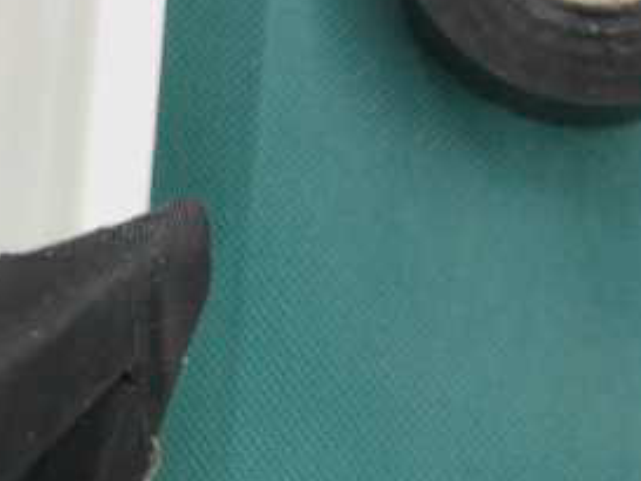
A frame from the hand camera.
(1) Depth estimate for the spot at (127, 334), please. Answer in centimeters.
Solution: It's 14.4 cm away.
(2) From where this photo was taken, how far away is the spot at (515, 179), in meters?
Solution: It's about 0.254 m away.
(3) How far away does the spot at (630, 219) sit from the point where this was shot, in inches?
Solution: Its depth is about 9.9 in.
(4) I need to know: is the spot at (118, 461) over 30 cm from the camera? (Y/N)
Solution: N.
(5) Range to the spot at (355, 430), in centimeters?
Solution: Close to 24.8 cm.
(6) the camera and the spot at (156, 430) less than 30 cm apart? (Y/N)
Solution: Y.
